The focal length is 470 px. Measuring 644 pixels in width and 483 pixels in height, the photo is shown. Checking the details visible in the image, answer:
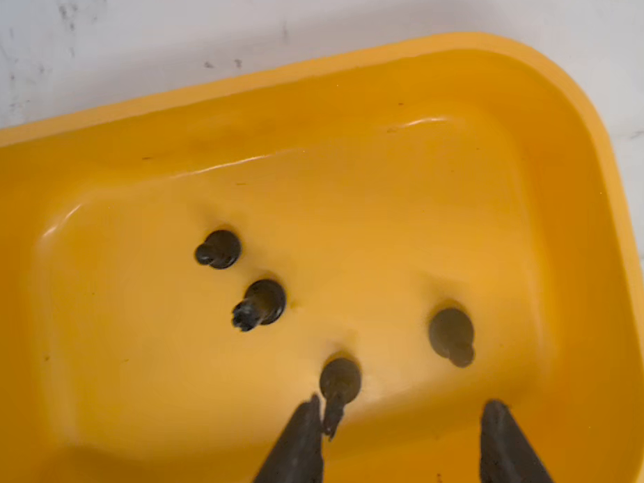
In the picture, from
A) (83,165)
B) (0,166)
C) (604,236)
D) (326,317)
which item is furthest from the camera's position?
(326,317)

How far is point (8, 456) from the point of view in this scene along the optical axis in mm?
219

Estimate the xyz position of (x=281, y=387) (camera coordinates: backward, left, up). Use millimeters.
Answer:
(-224, 15, -58)

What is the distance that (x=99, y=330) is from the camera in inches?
9.19

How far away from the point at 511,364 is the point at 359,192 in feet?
0.323

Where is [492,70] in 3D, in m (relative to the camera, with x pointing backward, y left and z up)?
(-0.151, -0.060, 0.056)

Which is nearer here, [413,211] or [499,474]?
[499,474]

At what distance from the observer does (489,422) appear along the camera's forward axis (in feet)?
0.293

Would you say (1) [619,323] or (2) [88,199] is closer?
(1) [619,323]

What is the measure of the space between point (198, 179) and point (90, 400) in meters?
0.101

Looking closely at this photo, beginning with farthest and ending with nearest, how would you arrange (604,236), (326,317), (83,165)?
(326,317), (83,165), (604,236)

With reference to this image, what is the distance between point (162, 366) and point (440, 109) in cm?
16.1

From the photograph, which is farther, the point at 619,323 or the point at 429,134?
the point at 429,134

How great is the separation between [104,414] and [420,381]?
13.8cm

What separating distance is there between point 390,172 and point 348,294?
0.054m

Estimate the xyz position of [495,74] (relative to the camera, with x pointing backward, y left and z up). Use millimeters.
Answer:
(-153, -62, 55)

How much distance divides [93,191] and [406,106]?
140mm

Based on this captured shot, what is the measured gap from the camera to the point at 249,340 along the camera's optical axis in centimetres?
22.4

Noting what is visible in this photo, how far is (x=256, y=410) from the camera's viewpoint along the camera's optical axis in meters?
0.226

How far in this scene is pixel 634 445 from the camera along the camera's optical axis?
146 mm

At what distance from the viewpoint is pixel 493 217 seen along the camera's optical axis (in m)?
0.202

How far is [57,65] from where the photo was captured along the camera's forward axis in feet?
0.748

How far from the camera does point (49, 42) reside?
0.227 meters
